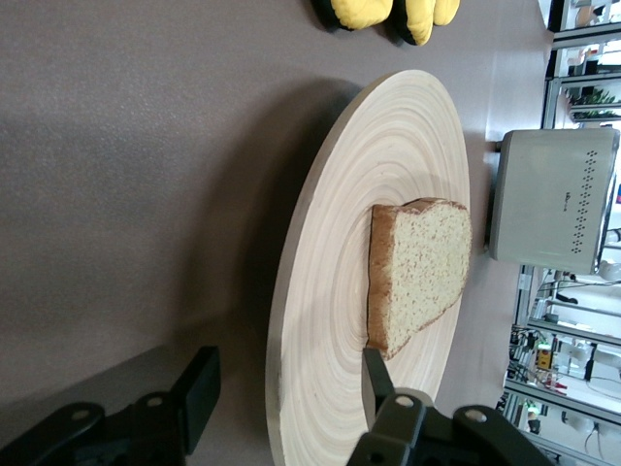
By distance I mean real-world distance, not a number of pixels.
Straight-line distance, the spot at (243, 132) to the spot at (347, 338): 15.6 centimetres.
The vector from the spot at (278, 184) to the spot at (444, 149) has a length of 17.7 centimetres.
By my estimate, the spot at (138, 93) is 13.4 centimetres from the camera.
By my estimate, the spot at (444, 149) is 31.5 centimetres from the camera.
Given the spot at (278, 184) and the spot at (347, 338), the farther one from the lens is the spot at (347, 338).
Seen from the camera, the spot at (243, 132) lies at a depth of 17.8 centimetres.
The spot at (321, 43) is at a depth of 21.8 centimetres.
